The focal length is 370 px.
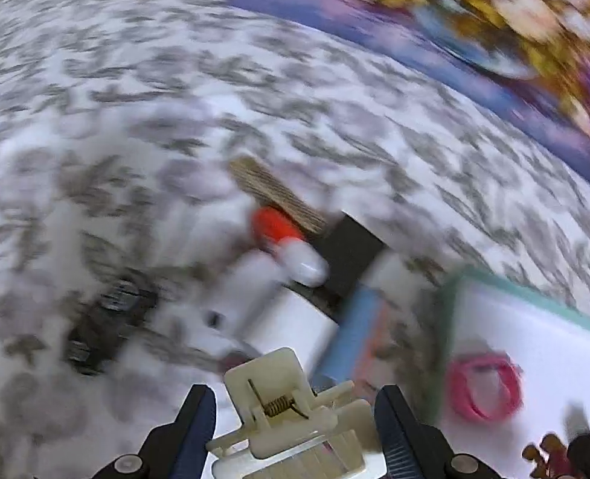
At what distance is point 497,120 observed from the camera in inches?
16.25

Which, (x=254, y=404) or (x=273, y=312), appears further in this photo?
(x=273, y=312)

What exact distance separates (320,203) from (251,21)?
11.66 inches

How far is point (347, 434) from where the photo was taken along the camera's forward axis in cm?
10.0

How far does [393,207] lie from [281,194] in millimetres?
98

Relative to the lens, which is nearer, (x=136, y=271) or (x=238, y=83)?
(x=136, y=271)

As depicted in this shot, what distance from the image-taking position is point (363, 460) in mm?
99

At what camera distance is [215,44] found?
1.243 feet

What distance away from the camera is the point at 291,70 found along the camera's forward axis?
1.218 ft

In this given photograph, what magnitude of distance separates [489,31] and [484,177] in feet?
0.63

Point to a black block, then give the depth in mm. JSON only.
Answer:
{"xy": [351, 253], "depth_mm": 239}

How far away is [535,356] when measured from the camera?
25.5 centimetres

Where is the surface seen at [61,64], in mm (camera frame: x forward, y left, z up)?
(336, 266, 217)

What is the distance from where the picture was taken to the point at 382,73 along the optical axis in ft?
1.31

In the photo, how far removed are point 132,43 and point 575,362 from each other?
579mm

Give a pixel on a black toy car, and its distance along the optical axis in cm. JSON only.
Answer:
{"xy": [107, 322], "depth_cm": 18.9}

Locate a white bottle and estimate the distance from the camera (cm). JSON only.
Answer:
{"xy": [274, 305], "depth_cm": 21.4}

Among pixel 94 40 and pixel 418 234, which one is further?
pixel 94 40

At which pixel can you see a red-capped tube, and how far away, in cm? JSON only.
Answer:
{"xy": [285, 241], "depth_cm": 22.2}

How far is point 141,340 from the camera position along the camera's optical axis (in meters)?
0.21

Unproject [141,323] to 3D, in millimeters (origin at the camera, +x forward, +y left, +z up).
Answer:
(213, 96, -50)
